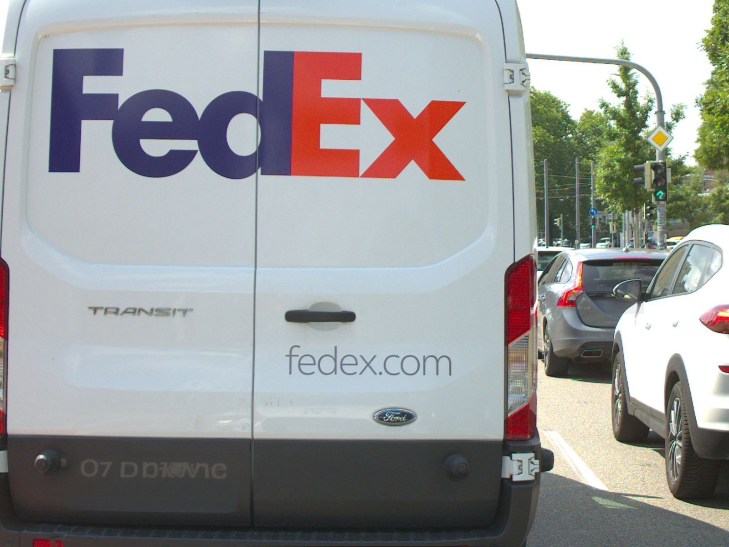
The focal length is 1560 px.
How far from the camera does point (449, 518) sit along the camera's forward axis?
522 cm

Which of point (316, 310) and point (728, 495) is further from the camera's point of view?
point (728, 495)

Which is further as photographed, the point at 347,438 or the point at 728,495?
the point at 728,495

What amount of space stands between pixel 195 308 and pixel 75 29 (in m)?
1.04

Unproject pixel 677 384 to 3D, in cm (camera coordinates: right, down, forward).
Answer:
(200, 71, 1000)

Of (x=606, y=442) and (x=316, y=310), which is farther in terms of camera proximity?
(x=606, y=442)

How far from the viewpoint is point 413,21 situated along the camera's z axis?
17.5 ft

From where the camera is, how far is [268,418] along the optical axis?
5206mm

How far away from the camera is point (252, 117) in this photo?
5303mm

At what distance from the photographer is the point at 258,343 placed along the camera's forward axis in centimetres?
524

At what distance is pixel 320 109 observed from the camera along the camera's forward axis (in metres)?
5.27

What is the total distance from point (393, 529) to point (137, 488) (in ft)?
2.87

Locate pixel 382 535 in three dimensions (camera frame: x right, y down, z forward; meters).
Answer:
(0.06, 0.86, 5.16)

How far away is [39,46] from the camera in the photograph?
5.35m

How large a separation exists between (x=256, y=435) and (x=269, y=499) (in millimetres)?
214

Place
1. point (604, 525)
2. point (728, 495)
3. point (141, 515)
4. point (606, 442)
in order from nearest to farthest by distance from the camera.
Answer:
point (141, 515), point (604, 525), point (728, 495), point (606, 442)

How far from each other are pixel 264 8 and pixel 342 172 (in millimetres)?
627

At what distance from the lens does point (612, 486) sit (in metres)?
9.93

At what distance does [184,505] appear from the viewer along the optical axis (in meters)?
5.23

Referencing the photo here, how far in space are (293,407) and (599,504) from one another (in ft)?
14.6

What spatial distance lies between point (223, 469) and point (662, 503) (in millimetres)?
4686

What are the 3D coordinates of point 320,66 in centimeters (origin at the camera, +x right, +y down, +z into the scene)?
(-15, -70, 534)

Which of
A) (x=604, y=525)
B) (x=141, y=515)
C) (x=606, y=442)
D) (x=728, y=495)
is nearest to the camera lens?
(x=141, y=515)
